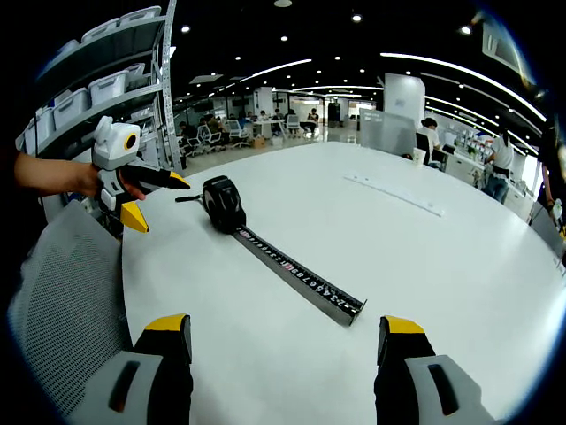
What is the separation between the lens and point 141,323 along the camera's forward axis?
6.03 inches

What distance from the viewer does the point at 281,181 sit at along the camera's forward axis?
1.595 feet

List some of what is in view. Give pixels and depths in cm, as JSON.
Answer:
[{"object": "hook", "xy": [358, 312], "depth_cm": 16.2}]

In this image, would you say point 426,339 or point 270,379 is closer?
point 426,339

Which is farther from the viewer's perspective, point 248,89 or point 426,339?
point 248,89

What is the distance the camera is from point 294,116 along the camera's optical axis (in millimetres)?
4731

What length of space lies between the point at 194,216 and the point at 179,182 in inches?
3.88

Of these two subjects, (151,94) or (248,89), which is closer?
(151,94)

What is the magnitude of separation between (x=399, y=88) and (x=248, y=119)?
14.379 ft

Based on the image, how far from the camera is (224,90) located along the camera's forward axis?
4535 mm

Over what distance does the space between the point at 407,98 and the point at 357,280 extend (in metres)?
5.435

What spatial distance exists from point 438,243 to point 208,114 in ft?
20.156

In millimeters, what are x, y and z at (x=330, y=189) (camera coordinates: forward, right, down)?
(430, 106, -83)

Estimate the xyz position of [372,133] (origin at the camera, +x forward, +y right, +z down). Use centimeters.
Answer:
(103.4, 57.6, -60.6)

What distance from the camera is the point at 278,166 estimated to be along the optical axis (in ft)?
1.983

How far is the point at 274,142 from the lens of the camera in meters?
4.507

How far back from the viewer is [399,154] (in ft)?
3.428

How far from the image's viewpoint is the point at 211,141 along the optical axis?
4465 millimetres
